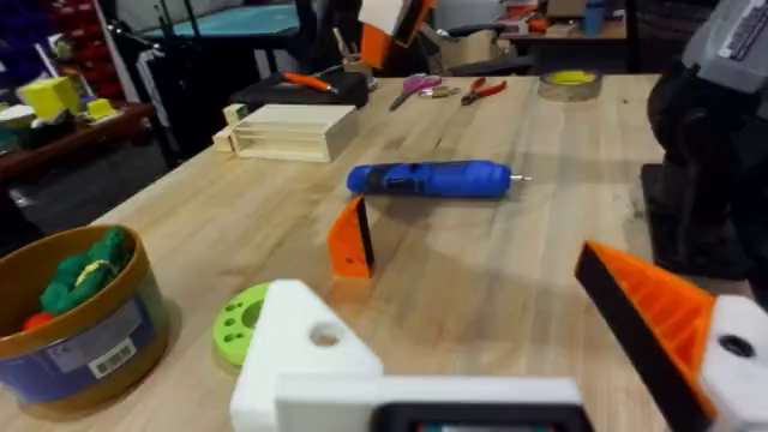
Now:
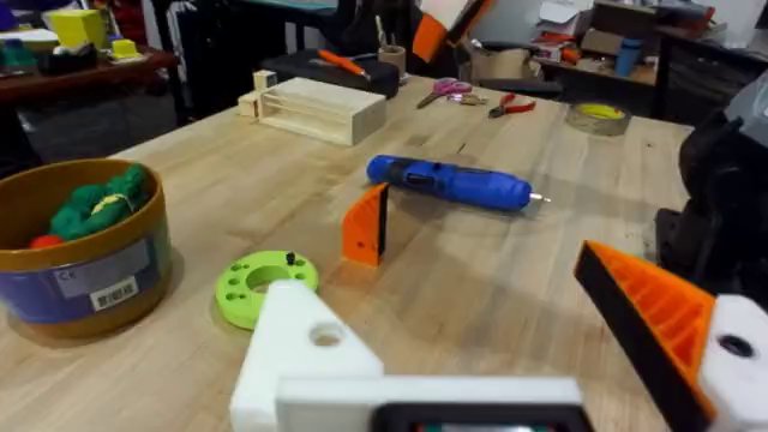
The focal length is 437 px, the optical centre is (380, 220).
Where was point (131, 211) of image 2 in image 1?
[114, 275]
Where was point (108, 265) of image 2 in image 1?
[100, 332]
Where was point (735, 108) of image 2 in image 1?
[690, 53]
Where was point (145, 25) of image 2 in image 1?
[120, 80]
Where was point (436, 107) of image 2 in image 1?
[408, 106]
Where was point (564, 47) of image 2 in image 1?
[530, 18]
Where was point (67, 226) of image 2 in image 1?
[56, 300]
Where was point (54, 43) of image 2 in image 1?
[31, 117]
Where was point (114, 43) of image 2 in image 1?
[89, 105]
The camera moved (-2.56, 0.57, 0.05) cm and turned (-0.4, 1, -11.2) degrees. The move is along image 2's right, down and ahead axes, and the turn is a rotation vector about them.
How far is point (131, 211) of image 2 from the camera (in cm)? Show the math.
Same point in image 1: (114, 275)
Lens distortion: small
With the camera's turn undone = (114, 275) rotated by (0.4, -1, 11.2) degrees = (98, 219)
Disparity in x = 98 − 131 = -33 px
Pixels from centre = 98 − 380 = -282 px
Depth = (focal length × move right − pixels from centre × move ahead) ÷ disparity = (437 × (-2.56) − (-282) × 0.05) ÷ (-33) = (-1118.72 − (-14.1)) ÷ (-33) = -1104.62 ÷ (-33) = 33.5 cm
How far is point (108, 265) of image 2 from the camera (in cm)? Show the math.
Same point in image 1: (100, 332)
Lens distortion: small
With the camera's turn undone = (100, 332) rotated by (0.4, -1, 11.2) degrees = (73, 272)
Disparity in x = 73 − 108 = -35 px
Pixels from centre = 73 − 380 = -307 px
Depth = (focal length × move right − pixels from centre × move ahead) ÷ disparity = (437 × (-2.56) − (-307) × 0.05) ÷ (-35) = (-1118.72 − (-15.35)) ÷ (-35) = -1103.37 ÷ (-35) = 31.5 cm
